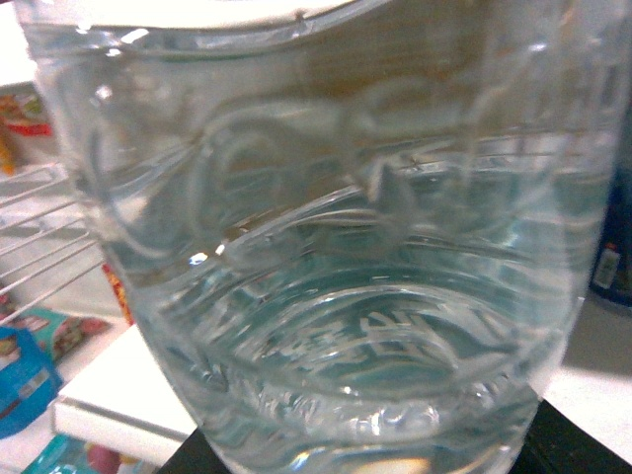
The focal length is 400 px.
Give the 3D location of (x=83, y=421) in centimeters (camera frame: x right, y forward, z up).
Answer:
(-22.0, 35.7, -16.2)

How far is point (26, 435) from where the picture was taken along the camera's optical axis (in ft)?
2.133

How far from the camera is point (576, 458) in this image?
0.209 ft

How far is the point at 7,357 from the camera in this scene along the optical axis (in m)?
0.639

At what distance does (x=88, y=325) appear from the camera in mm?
816

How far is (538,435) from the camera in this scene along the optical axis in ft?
0.228

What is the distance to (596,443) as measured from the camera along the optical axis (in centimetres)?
6.6

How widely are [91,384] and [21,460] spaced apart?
1.269ft

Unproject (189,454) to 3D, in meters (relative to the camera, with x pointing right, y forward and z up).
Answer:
(-0.027, 0.079, -0.043)

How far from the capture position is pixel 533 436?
7.0 centimetres

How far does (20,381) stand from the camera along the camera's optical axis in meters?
0.656

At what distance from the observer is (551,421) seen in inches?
2.83

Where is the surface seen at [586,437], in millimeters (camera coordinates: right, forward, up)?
(45, 67, -33)
